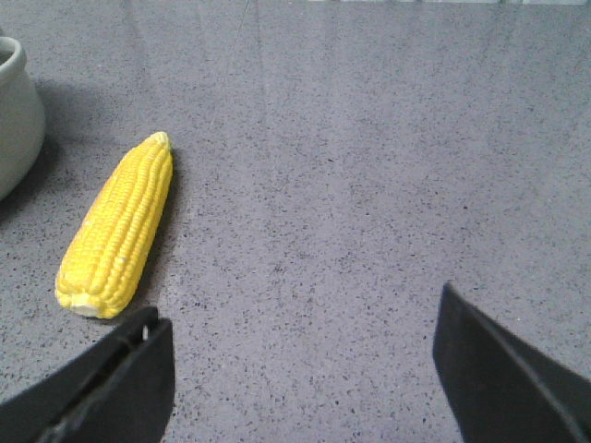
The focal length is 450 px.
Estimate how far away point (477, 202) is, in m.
0.389
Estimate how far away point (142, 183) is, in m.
0.352
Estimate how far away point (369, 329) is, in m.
0.309
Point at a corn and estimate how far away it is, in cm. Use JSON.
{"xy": [118, 232], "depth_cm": 31.3}
